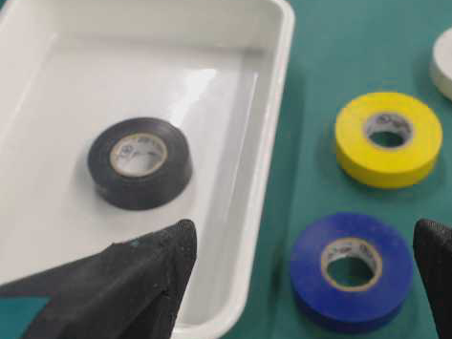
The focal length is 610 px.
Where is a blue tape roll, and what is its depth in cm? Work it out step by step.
Pixel: (345, 309)
Opposite edges: (290, 258), (409, 287)
Span in the image = √((409 - 290)² + (287 - 258)²) = 122 px
Actual span ≈ 7.3 cm
Distance = focal length × actual span / span in the image = 610 × 7.3 / 122 = 36.5 cm
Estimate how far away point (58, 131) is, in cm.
44.8
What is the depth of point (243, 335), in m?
0.360
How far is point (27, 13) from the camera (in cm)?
47.9
